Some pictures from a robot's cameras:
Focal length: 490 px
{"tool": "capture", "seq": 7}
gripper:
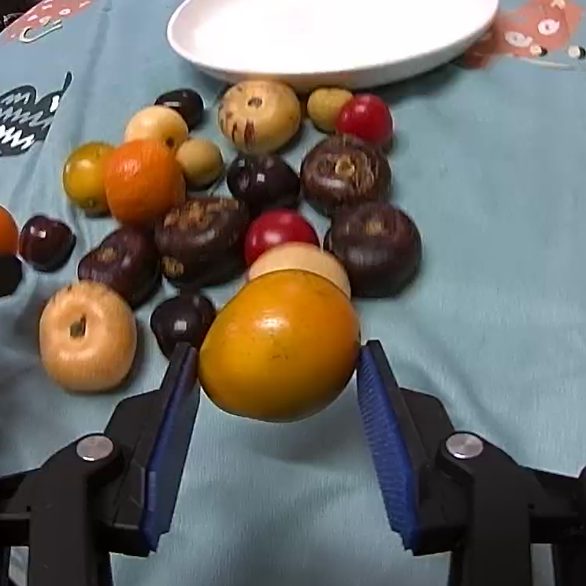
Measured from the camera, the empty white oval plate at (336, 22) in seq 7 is 359 mm away.
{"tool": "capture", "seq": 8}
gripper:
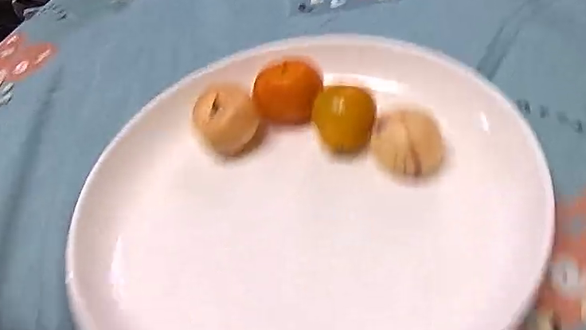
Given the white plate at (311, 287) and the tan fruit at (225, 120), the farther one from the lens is the tan fruit.
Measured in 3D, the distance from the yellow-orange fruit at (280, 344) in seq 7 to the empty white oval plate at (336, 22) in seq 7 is 321 mm.
